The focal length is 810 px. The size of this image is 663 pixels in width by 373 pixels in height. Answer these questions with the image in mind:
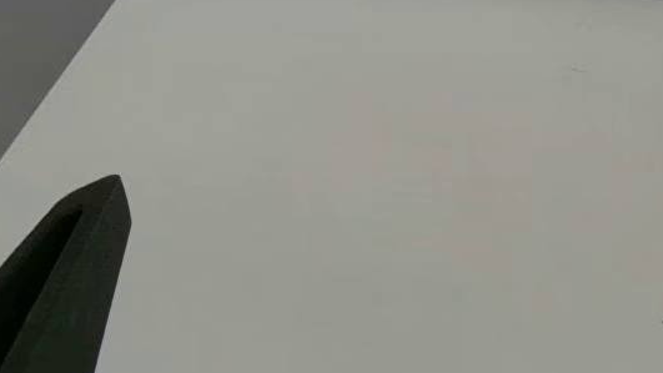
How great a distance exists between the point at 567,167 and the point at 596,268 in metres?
0.084

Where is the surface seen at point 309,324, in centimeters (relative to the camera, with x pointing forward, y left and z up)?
(35.1, 0.9, -6.1)

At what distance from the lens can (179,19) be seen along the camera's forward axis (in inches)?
23.22

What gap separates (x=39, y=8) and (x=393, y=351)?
52.3cm

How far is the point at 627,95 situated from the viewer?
517mm

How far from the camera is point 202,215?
41.1cm

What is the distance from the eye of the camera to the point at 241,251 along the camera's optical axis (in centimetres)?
38.9

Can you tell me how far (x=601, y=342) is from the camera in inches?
13.66

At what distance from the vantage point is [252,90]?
1.666 feet

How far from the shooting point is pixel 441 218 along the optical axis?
0.411m

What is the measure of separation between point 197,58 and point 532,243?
26.3cm

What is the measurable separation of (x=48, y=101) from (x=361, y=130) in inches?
7.48

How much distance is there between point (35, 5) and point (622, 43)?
0.490 metres

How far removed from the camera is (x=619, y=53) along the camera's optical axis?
56.1cm

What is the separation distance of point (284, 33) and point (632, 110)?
24.1 cm

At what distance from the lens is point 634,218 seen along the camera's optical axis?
416mm

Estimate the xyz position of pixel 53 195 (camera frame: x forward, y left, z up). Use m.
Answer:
(0.422, 0.142, -0.005)

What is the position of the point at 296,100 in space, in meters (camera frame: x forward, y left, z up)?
(0.500, 0.020, 0.052)
